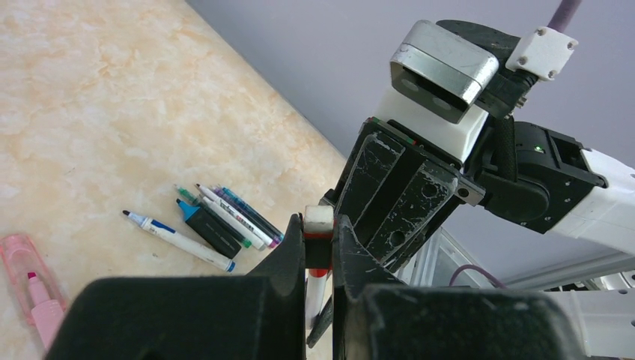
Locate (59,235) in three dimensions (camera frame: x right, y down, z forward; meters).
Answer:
(-0.262, 0.055, 0.318)

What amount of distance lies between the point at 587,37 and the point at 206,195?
573 mm

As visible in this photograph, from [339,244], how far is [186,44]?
1.824 ft

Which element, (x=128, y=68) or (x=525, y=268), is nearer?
(x=128, y=68)

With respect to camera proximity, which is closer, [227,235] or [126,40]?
[227,235]

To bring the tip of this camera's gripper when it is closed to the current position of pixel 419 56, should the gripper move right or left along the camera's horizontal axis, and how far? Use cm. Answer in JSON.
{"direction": "right", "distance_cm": 4.3}

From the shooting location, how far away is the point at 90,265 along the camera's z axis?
321 millimetres

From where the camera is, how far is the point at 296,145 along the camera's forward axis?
58.7 centimetres

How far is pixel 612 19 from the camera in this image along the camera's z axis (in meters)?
0.431

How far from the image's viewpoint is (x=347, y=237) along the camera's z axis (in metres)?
0.118

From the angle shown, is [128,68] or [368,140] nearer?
[368,140]

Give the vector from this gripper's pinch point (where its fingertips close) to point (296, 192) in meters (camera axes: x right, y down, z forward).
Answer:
(-0.044, 0.001, 0.384)

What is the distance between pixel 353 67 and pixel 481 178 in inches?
17.26

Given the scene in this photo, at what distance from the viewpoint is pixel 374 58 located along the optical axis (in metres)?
0.586

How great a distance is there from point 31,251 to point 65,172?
93mm

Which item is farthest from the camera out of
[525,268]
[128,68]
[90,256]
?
[525,268]

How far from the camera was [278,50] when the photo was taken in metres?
0.648

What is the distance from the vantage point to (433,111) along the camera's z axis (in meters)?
0.173

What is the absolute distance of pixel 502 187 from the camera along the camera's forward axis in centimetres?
22.9

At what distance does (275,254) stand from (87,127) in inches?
15.76

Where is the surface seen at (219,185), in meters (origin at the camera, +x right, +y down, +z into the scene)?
(-0.145, 0.008, 0.451)

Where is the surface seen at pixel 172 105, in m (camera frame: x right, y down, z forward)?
(-0.220, -0.109, 0.471)

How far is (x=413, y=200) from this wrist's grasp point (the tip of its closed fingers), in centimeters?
5.7

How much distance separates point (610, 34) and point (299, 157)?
1.589ft

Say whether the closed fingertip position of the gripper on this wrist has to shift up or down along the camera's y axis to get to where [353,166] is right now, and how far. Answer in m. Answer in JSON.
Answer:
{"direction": "up", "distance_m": 0.027}

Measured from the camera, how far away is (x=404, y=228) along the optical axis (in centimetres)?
18.2

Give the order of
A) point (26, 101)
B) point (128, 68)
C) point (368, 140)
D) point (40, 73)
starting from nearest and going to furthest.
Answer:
point (368, 140), point (26, 101), point (40, 73), point (128, 68)
